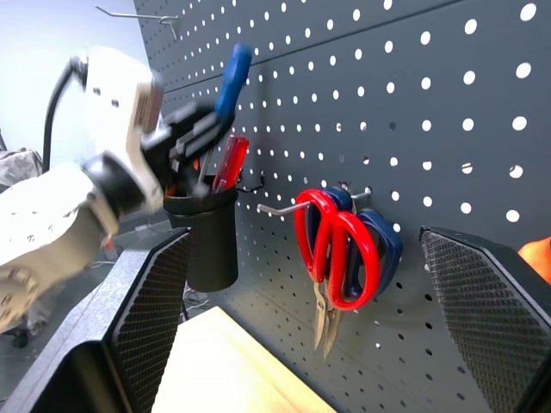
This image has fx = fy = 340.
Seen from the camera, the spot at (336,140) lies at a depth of 10 inches.
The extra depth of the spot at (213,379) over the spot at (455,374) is 10 inches.
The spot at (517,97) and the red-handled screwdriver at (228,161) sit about 10 inches from each other.
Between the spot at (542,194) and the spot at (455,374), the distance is 5 inches.
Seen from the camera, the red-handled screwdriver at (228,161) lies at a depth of 13 inches.
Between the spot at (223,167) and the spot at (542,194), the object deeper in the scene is the spot at (223,167).
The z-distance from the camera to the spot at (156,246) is 3 inches.
